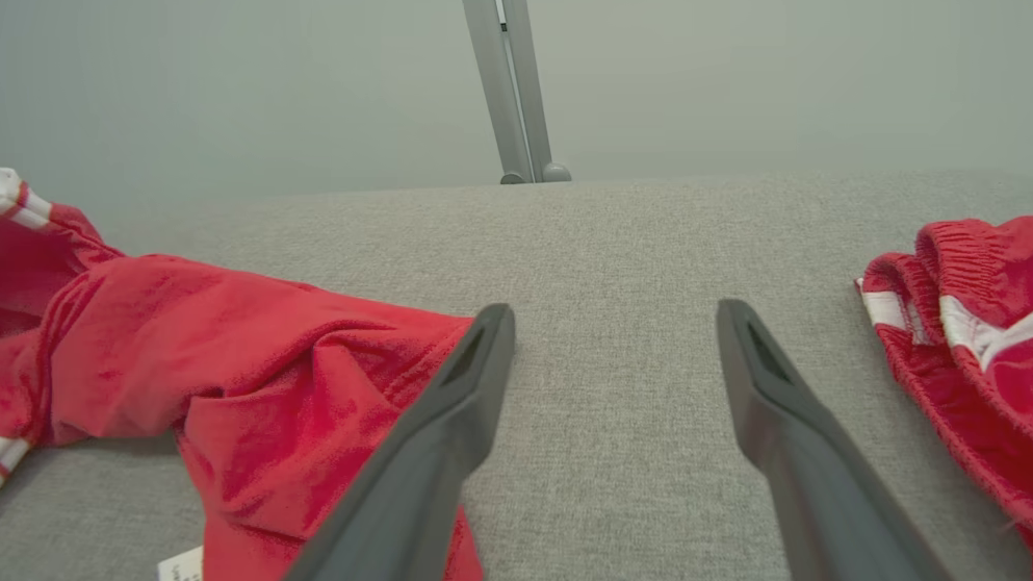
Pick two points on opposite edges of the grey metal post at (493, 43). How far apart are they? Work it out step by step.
True size ≈ 7.4 cm
Endpoints: (473, 48), (531, 36)
Size in the image = √((531 - 473)² + (48 - 36)²) = 59 px
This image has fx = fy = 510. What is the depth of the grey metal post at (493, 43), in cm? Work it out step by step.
Depth = focal length · true size / size in the image = 510 · 7.4 / 59 = 64.0 cm
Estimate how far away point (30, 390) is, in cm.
21.0
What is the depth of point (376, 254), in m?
0.332
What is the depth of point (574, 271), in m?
0.296
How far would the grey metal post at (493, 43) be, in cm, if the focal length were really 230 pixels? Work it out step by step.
Depth = focal length · true size / size in the image = 230 · 7.4 / 59 = 28.8 cm
